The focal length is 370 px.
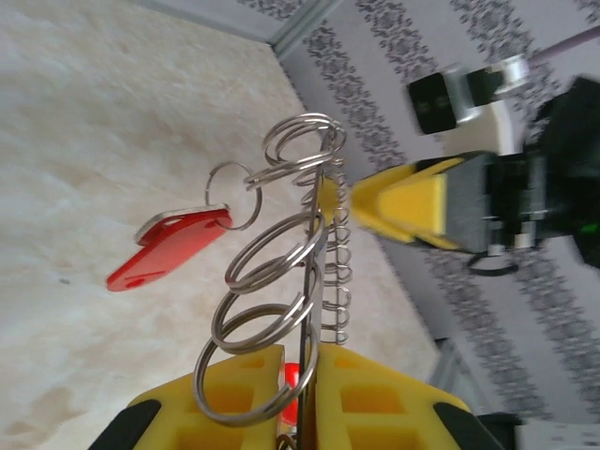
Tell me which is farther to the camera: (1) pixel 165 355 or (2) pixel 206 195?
(2) pixel 206 195

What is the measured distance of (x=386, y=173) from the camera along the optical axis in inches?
10.33

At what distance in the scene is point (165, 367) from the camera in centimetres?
31.7

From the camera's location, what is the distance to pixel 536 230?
0.793 ft

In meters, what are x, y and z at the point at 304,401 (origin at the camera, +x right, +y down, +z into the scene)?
(0.002, 0.032, 0.068)

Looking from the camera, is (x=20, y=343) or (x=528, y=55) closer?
(x=20, y=343)

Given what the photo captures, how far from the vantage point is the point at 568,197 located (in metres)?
0.270

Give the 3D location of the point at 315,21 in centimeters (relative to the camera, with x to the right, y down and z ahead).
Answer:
(4.6, -43.6, 77.2)

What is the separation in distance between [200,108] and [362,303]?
1.248 ft

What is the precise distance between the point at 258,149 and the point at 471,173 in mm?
394

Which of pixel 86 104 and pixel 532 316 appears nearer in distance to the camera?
pixel 86 104

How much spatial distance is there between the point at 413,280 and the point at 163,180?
0.569 meters

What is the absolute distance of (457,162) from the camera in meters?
0.219

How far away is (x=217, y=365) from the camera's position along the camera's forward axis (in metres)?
0.077

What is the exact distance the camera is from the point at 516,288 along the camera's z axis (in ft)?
2.218

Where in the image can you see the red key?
[169,248]

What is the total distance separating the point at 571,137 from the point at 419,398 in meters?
0.272

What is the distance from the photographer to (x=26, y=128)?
0.319 meters
